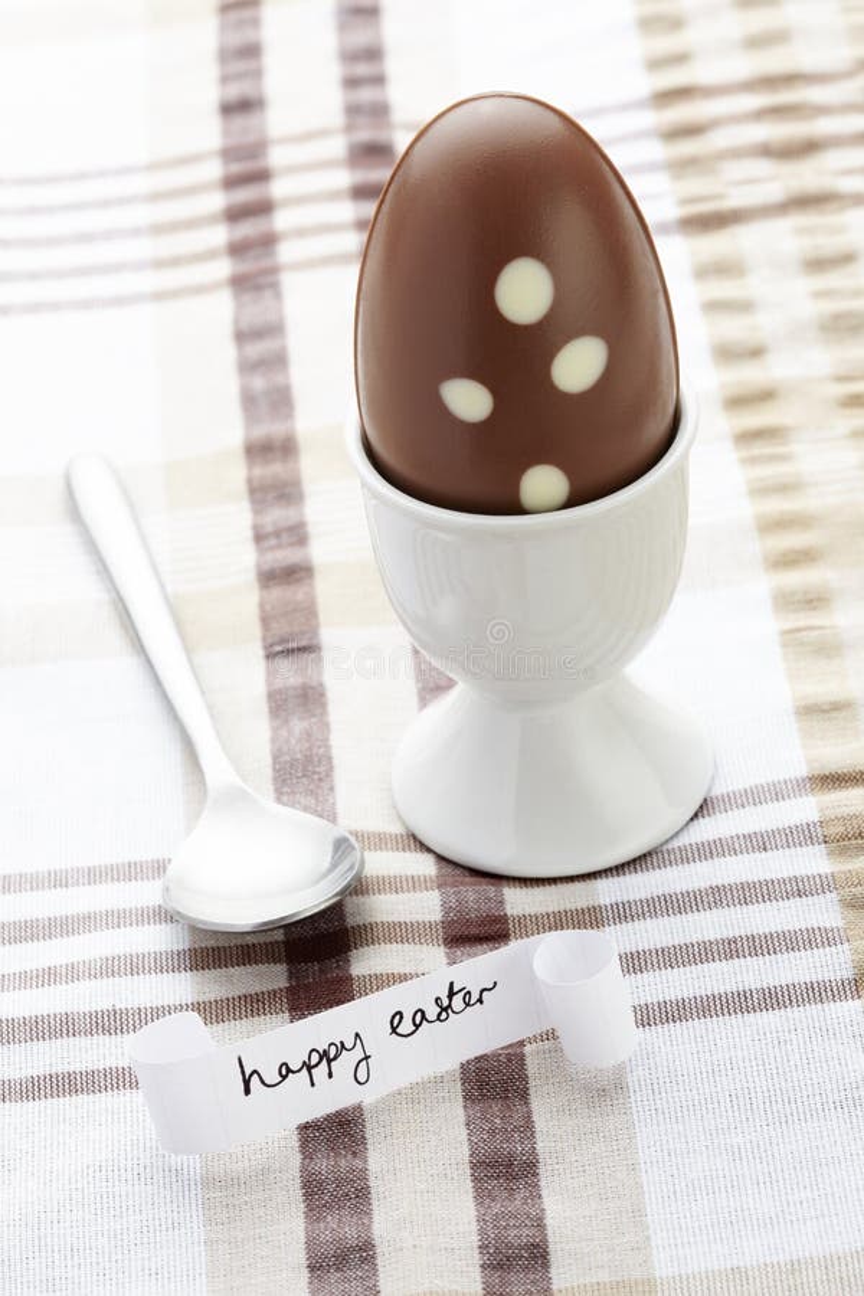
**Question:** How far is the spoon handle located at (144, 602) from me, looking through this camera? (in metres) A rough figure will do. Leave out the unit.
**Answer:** 0.43

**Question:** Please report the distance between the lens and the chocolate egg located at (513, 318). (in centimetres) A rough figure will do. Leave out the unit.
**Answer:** 33

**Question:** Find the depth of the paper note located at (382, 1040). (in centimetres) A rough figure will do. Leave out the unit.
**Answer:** 35

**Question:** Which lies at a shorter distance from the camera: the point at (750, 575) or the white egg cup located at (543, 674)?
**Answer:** white egg cup located at (543, 674)

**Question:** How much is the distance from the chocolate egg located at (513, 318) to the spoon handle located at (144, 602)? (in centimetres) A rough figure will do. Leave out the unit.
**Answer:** 12

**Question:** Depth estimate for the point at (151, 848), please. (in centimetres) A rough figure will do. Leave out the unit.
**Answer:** 39

